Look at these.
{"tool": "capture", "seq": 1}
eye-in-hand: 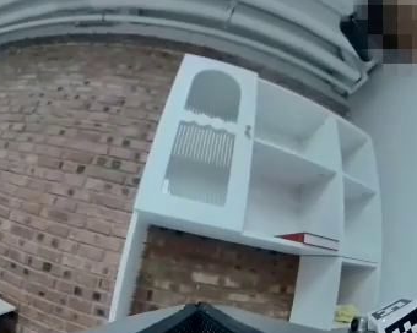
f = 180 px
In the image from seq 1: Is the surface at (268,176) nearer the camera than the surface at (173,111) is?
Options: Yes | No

No

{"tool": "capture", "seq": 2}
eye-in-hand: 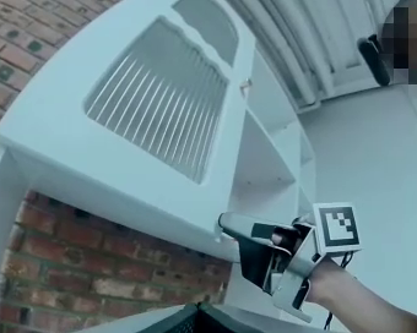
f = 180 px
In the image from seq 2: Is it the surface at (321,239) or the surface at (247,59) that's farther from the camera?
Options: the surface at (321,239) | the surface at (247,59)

the surface at (247,59)

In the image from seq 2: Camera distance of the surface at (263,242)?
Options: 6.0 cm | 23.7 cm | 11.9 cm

23.7 cm

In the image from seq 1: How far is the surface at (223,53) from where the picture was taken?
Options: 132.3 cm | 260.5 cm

132.3 cm

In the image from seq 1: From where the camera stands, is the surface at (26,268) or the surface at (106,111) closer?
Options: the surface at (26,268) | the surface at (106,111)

the surface at (26,268)

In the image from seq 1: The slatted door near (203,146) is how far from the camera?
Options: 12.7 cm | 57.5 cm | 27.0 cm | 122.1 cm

57.5 cm

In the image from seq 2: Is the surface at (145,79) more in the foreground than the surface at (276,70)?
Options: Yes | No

Yes

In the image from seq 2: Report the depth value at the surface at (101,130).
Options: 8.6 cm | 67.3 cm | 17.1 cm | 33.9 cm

17.1 cm

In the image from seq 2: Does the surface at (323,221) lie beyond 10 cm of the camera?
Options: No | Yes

Yes

